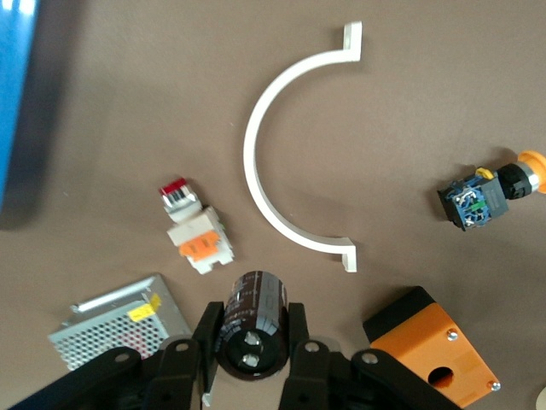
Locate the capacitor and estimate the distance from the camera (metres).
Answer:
[256, 295], 0.151 metres

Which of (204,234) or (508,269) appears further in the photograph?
(508,269)

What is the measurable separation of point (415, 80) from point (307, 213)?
141 millimetres

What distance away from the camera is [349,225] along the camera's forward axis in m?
0.300

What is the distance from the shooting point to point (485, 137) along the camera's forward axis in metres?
0.280

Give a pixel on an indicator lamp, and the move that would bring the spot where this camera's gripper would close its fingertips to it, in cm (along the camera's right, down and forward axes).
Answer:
[196,234], offset (-5.4, -4.1, 10.6)

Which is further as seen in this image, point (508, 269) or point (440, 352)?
point (508, 269)

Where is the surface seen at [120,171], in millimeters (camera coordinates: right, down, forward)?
(-135, -32, 286)

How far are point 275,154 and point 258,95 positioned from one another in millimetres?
50

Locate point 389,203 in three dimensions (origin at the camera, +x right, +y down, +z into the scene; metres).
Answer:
(0.102, -0.004, 0.295)

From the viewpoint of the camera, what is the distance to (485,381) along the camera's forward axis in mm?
269

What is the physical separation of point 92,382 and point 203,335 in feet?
0.136

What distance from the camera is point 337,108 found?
273 millimetres

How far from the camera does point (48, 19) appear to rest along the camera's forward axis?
0.253 m

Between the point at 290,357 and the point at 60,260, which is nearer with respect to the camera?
the point at 290,357

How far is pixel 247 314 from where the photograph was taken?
13.6 cm

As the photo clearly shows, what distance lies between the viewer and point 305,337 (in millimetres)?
127

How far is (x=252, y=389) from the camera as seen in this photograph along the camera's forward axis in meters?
0.346

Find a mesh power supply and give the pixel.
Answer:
(119, 330)

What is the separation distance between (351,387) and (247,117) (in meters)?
0.221
